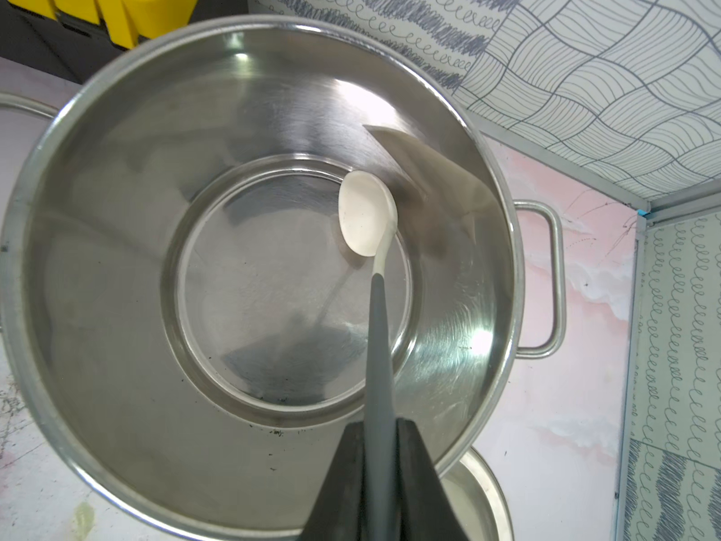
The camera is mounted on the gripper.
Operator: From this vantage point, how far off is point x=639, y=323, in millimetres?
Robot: About 466 millimetres
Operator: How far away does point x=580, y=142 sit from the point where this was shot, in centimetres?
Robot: About 41.3 centimetres
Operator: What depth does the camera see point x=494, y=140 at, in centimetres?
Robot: About 40.3 centimetres
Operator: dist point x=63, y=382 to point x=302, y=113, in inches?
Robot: About 8.6 inches
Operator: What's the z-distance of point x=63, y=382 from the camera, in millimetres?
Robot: About 145 millimetres
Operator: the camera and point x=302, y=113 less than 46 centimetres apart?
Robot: Yep
